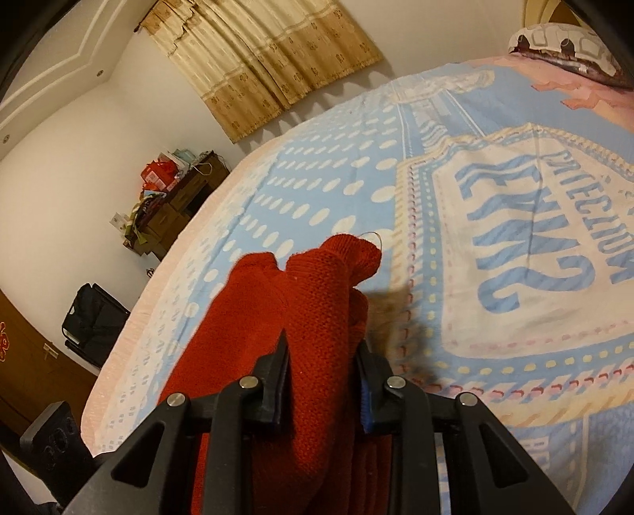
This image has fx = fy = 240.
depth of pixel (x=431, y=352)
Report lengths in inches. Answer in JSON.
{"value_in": 5.1}
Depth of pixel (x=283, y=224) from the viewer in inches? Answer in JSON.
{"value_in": 13.9}
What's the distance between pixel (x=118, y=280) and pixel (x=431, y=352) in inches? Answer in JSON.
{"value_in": 96.0}
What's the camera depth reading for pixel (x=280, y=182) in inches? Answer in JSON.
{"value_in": 19.6}
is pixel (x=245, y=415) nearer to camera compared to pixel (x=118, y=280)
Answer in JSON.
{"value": true}
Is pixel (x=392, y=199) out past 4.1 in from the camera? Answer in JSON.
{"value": true}
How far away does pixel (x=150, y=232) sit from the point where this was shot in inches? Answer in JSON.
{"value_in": 59.9}
